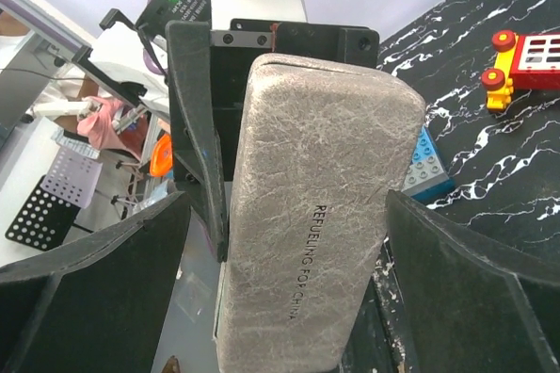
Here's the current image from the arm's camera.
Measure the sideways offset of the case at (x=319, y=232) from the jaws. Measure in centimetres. 1.3 centimetres to the right.
